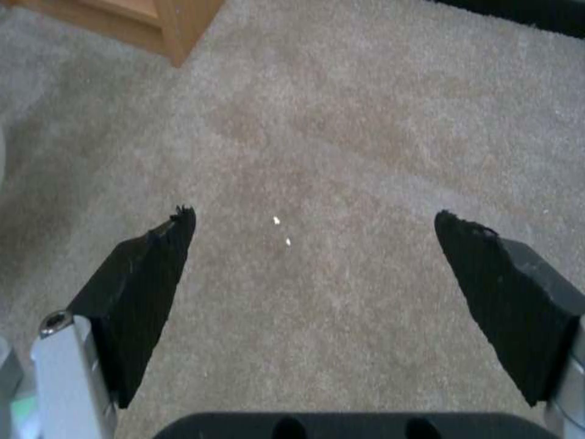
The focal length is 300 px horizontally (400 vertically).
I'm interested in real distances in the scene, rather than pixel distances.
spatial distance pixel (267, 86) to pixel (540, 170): 43 cm
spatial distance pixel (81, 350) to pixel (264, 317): 29 cm
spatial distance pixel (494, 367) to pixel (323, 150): 30 cm
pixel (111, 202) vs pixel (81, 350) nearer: pixel (81, 350)
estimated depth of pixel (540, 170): 44 cm
